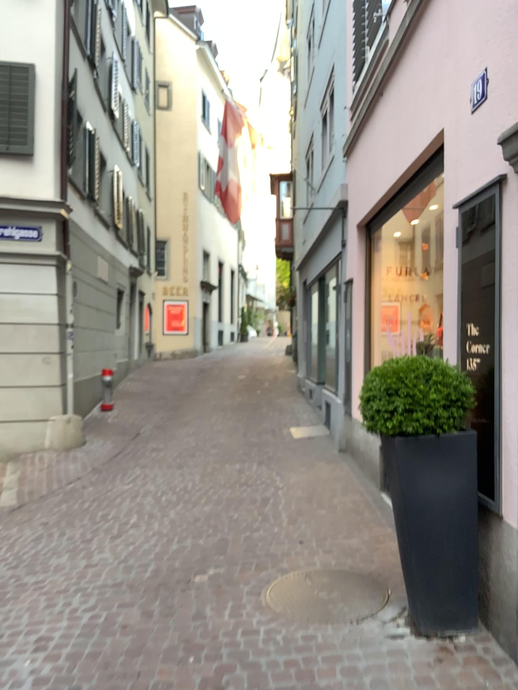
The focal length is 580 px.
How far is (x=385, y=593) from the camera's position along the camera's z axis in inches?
132

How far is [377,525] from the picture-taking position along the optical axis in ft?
14.9

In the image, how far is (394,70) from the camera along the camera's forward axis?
468 cm

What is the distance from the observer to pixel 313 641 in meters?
2.83

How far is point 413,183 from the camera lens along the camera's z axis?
4316 millimetres

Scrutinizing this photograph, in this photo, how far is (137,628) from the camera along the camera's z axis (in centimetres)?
307

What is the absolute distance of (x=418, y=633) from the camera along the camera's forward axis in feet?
9.27

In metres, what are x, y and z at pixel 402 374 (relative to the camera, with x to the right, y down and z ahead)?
(0.71, 0.18, 2.86)

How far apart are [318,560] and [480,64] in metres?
3.11

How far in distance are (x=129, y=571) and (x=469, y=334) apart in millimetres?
2658

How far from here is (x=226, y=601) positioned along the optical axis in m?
3.33

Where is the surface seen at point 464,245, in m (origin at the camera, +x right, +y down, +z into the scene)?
(1.07, -0.48, 3.01)

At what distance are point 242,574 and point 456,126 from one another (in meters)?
2.99

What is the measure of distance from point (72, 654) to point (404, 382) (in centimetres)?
210

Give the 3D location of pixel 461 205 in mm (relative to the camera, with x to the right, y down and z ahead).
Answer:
(1075, -701, 3055)

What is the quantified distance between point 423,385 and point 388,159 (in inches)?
103

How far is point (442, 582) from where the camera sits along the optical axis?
2.76 meters
